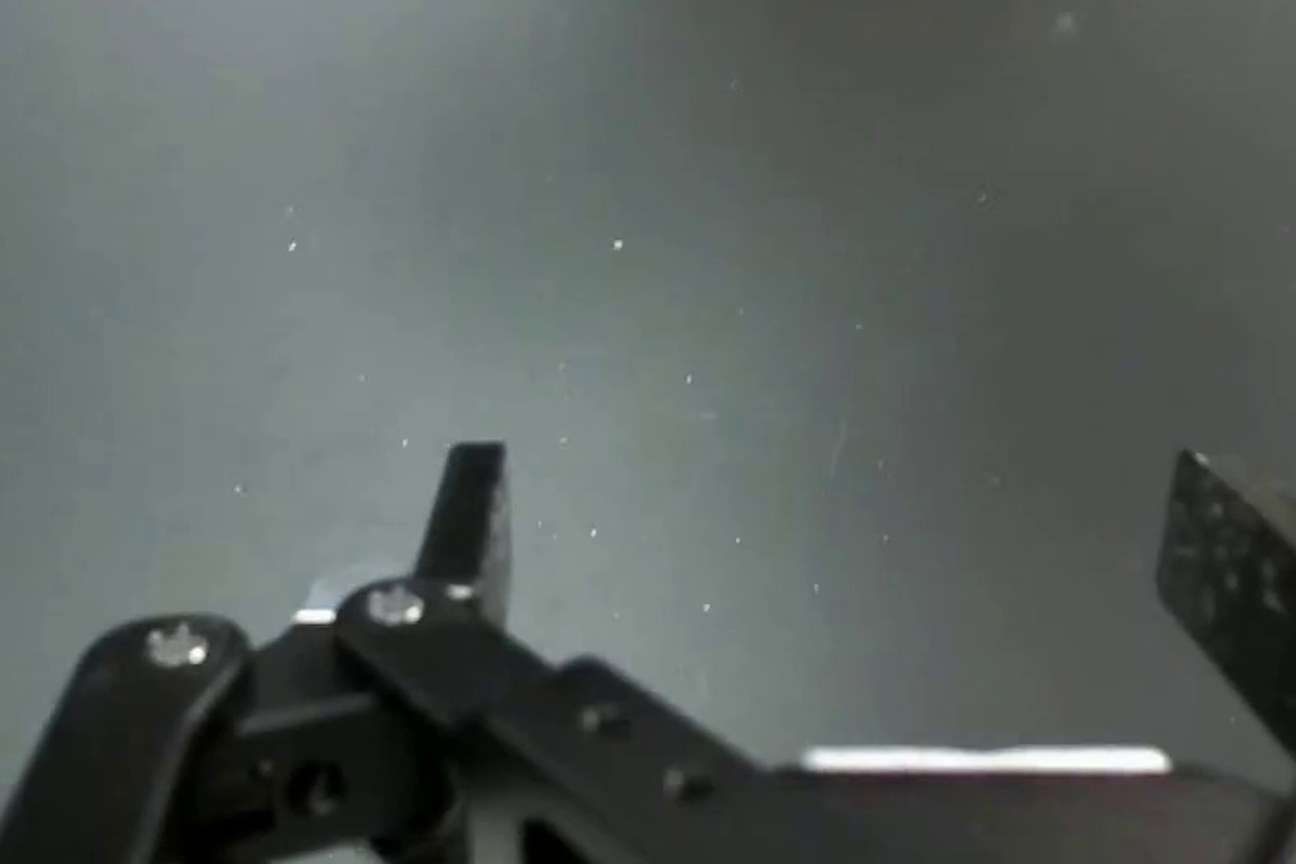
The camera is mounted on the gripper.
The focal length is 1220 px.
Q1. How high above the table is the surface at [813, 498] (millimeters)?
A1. 0 mm.

